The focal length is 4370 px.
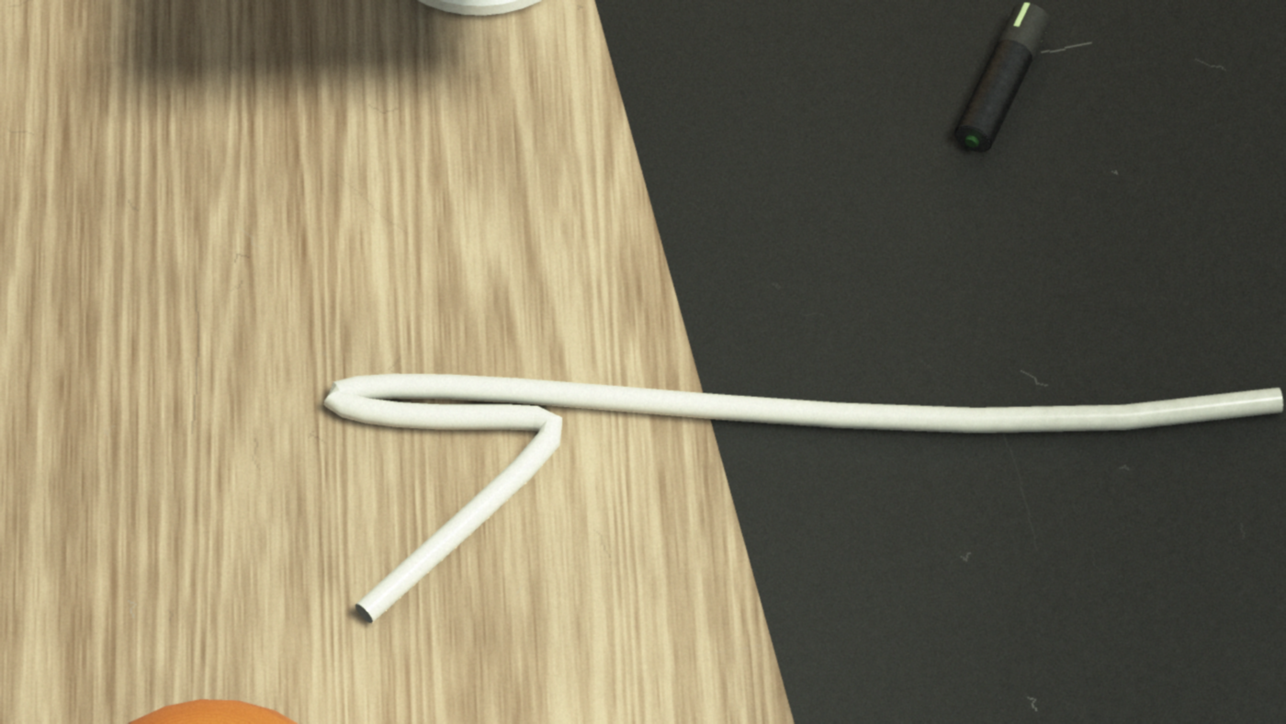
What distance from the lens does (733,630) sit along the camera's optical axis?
1.060 m

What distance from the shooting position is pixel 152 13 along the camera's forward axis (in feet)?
3.825

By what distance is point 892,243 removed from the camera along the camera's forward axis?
3.678ft

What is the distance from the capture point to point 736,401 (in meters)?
1.088

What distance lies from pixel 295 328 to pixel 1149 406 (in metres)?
0.216

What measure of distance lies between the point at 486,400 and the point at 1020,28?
17.6 cm

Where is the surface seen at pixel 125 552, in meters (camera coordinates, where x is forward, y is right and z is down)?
(1.074, -0.127, 0.047)

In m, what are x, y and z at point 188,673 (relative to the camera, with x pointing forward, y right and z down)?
(1.056, -0.110, 0.075)

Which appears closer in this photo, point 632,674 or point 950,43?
point 632,674

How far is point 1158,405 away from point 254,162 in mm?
244

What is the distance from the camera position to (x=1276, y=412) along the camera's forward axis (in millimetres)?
1088

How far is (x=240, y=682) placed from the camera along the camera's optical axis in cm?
105.4

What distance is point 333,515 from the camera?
42.49 inches

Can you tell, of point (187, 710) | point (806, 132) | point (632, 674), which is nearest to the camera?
point (187, 710)

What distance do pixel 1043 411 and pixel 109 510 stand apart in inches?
9.17

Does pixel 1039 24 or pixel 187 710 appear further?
pixel 1039 24

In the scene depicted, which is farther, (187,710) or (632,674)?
(632,674)

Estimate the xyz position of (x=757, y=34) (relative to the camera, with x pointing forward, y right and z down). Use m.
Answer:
(1.158, 0.030, -0.087)

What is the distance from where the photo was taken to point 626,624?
3.482 ft

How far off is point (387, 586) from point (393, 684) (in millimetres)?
24

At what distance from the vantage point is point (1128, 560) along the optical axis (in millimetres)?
1068

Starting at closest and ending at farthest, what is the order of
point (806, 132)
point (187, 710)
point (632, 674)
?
point (187, 710) < point (632, 674) < point (806, 132)

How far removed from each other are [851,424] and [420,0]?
0.175 metres
